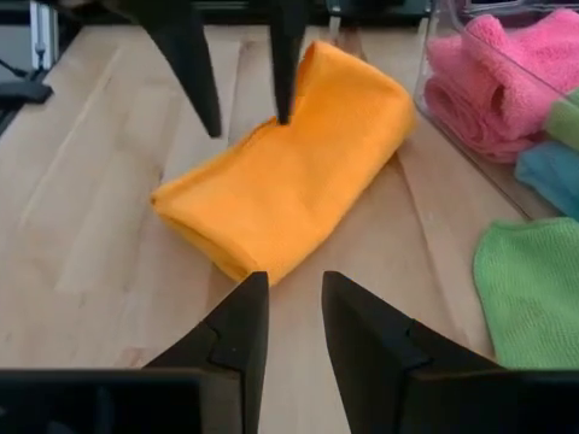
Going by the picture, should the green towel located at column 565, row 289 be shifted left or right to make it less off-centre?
left
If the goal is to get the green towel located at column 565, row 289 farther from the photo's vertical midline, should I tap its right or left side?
left
